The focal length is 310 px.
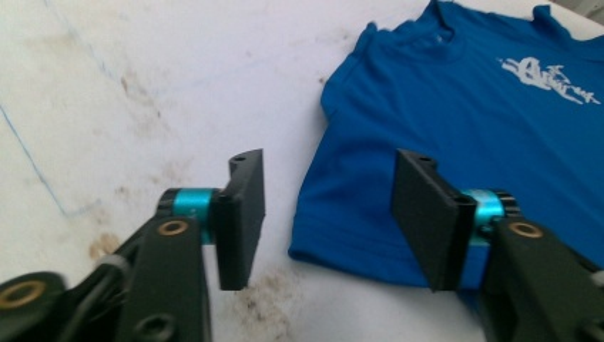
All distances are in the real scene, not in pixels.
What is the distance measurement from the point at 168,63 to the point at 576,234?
0.901ft

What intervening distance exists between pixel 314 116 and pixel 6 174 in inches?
6.16

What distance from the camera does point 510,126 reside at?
0.234 metres

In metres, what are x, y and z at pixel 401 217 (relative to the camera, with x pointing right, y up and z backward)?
(0.035, -0.016, -0.109)

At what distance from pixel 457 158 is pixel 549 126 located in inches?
4.50

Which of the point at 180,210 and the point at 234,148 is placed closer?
the point at 180,210

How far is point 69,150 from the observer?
149 millimetres

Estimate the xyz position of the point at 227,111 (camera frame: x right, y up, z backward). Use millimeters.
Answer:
(-45, 36, -186)

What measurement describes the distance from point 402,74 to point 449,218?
19.7 cm

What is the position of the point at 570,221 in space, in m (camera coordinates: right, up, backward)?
(0.164, -0.031, -0.187)

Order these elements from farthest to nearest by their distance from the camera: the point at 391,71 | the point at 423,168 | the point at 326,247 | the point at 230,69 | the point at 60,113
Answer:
the point at 391,71 → the point at 230,69 → the point at 60,113 → the point at 326,247 → the point at 423,168

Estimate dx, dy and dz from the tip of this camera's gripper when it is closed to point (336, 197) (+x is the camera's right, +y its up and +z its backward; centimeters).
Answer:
(0.8, -1.1, -4.7)

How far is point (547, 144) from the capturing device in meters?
0.230

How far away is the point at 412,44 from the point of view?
0.280 metres

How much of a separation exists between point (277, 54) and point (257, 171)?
16.3cm

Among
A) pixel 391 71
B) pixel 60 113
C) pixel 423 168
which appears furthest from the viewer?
pixel 391 71

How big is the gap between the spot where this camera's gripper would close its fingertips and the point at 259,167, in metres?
0.025

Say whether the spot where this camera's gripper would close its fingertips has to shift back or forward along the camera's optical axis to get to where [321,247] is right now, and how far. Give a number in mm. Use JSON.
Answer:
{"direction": "forward", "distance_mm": 29}

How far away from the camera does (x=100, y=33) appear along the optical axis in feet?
0.689

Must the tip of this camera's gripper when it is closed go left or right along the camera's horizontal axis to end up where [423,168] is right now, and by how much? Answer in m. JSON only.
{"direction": "right", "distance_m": 0.028}

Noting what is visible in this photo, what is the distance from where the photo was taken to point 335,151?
17.7cm

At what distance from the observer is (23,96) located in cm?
16.3

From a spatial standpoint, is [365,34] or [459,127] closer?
[459,127]

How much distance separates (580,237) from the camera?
0.181 meters

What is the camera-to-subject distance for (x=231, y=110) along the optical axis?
18.8cm

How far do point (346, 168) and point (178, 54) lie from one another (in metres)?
0.141

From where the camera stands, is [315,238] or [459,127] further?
[459,127]
